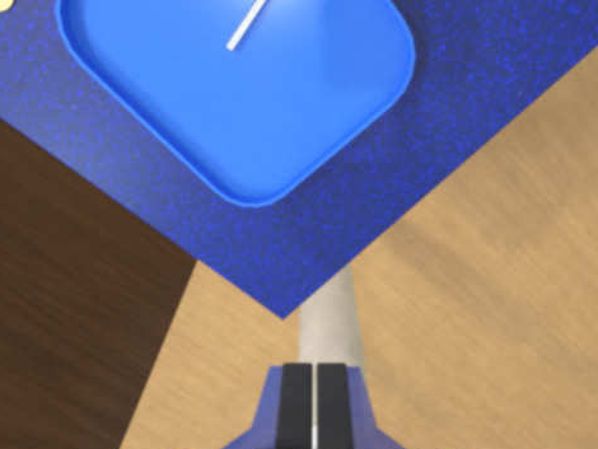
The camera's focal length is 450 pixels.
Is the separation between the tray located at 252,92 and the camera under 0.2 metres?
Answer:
no
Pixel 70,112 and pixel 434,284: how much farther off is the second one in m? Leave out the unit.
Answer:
1.036
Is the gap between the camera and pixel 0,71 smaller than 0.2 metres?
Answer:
no
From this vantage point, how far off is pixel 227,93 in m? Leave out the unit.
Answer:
0.333
